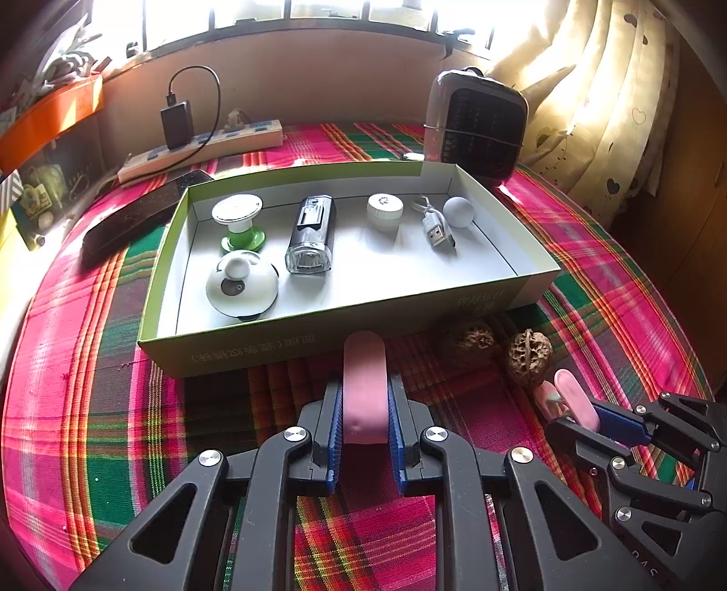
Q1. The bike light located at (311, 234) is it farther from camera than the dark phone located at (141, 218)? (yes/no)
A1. No.

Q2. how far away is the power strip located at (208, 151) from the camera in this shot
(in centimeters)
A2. Estimated at 29.0 centimeters.

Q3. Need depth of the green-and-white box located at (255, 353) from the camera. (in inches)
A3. I'd say 4.7 inches.

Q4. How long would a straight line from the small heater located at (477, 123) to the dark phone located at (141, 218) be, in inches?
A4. Close to 13.6 inches.

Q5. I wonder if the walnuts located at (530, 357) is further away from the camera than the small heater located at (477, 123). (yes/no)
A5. No.

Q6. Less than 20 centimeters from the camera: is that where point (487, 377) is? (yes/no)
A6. Yes.

